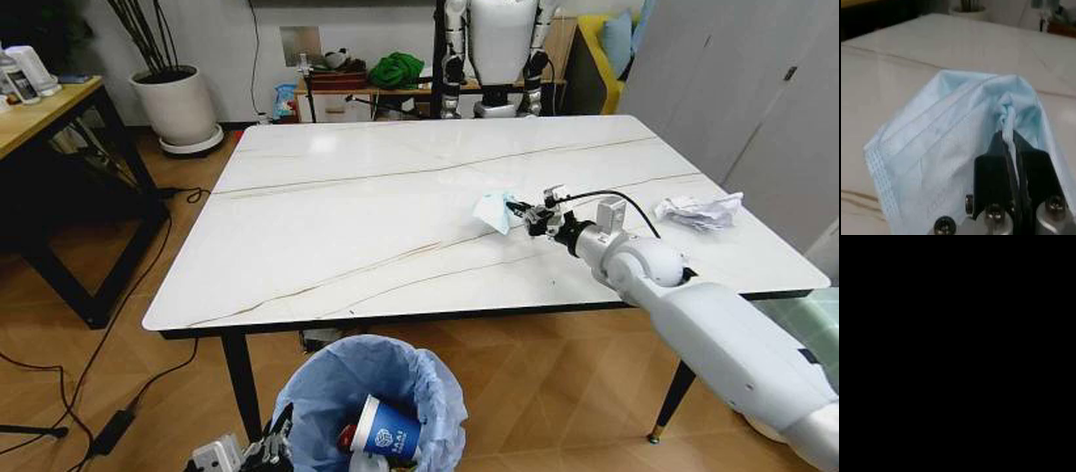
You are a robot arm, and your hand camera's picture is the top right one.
Q: Depth to pixel <1061, 116>, please. Give it in centimetres.
A: 38.9 centimeters
Q: Along the viewing direction, how far away is the light-blue face mask at <949, 153>? Give it in centimetres.
A: 15.6 centimeters
Q: Which has the larger distance to the camera, pixel <1003, 12> or pixel <863, 222>?
A: pixel <1003, 12>
